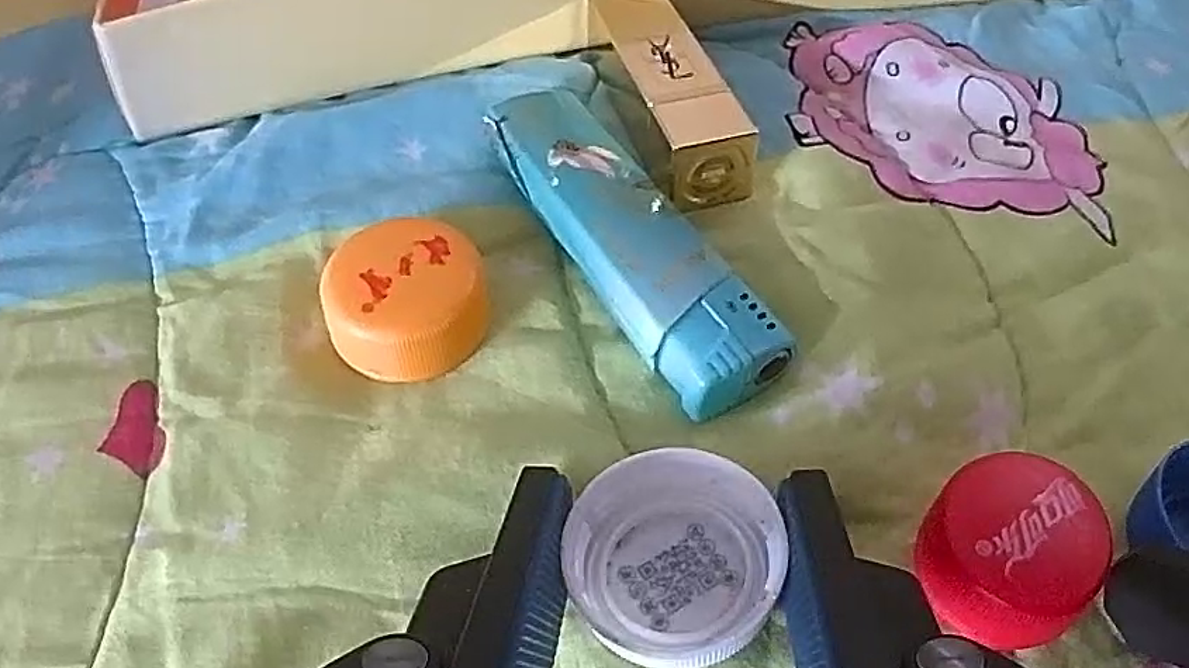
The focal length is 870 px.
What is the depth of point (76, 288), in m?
0.15
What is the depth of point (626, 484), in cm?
12.0
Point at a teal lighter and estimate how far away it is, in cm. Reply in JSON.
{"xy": [639, 256], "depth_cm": 15.2}
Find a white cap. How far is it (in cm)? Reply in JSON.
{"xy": [674, 580], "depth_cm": 11.6}
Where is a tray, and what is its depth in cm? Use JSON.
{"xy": [358, 52], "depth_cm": 18.6}
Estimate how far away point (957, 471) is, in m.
0.13
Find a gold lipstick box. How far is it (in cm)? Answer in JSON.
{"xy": [681, 116], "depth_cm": 17.0}
